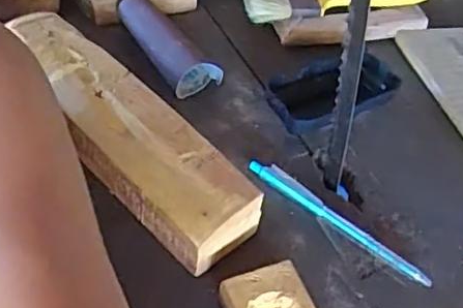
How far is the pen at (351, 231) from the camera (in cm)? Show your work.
Edge pixels: (250, 161), (431, 286)
Real size across the view: about 14.6 cm
Size in the image = sqrt((431 - 250)^2 + (286 - 161)^2) = 220 px
Focal length: about 610 px
Distance from the camera = focal length * real size / size in the image = 610 * 14.6 / 220 = 40.5 cm
